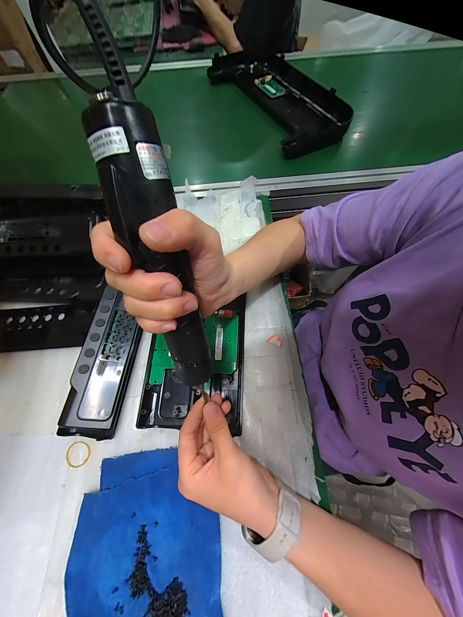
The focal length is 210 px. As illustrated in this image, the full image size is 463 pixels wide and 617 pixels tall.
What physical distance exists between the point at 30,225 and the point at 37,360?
21.7 centimetres

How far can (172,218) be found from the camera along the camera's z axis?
119 millimetres

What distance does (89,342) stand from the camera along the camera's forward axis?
0.29m

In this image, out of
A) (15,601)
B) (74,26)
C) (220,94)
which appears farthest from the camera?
(74,26)

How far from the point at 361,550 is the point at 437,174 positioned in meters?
0.37

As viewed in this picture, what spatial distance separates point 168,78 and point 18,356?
2.925 feet

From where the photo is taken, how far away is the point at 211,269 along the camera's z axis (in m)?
0.16

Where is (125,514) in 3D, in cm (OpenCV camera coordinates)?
(-12.2, 23.8, 24.4)

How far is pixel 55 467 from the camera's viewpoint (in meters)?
0.27

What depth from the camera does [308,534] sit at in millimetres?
197

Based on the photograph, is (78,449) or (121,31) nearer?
(78,449)

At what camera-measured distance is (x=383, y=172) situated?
46.5cm

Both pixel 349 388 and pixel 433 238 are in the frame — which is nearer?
pixel 433 238

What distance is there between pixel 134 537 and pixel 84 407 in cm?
15.7

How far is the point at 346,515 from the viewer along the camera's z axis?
67.4cm

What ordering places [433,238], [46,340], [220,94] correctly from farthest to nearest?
[220,94], [46,340], [433,238]

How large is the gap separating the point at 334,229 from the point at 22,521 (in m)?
0.52

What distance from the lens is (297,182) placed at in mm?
470

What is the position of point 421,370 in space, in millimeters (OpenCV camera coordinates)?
(178, 58, 198)

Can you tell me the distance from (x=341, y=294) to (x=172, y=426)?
0.956 feet

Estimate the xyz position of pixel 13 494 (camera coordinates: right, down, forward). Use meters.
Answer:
(-0.264, 0.225, 0.256)

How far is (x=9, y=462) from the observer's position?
0.27m
